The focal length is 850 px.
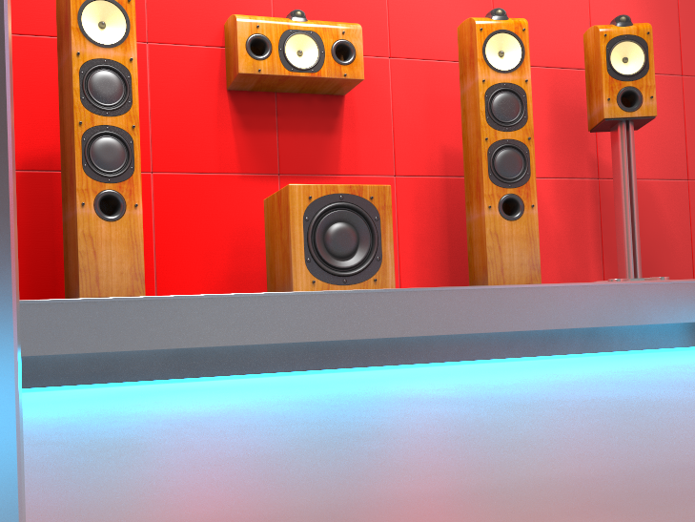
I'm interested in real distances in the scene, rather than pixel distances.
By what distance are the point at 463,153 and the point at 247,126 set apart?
86 centimetres

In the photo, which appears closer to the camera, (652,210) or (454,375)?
(454,375)

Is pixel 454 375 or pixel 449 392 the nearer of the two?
pixel 449 392

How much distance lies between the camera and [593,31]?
3403mm

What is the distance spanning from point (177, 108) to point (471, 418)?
228 centimetres

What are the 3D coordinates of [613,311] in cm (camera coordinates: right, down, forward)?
(91, 17, 292)

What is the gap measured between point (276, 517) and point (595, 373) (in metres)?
1.59

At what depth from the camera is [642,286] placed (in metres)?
2.96

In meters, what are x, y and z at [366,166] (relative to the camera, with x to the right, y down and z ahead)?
(0.08, -0.39, 3.51)

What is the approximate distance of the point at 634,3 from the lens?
4.02 meters

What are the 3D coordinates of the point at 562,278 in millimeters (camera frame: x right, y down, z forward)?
(960, 77, 3781)

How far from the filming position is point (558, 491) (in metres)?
0.77

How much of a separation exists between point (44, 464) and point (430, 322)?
69.5 inches

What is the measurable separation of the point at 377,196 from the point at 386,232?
0.41 feet

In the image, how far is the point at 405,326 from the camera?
2660 millimetres

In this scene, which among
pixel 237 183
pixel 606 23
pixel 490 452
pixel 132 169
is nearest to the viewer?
pixel 490 452

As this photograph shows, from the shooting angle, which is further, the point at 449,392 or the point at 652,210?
the point at 652,210

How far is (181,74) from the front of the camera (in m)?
3.29

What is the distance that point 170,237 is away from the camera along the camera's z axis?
127 inches

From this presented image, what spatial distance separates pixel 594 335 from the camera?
3.12 m

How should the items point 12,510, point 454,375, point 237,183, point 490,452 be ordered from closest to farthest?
1. point 12,510
2. point 490,452
3. point 454,375
4. point 237,183

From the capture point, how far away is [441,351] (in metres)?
2.91

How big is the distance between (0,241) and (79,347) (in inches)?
86.7
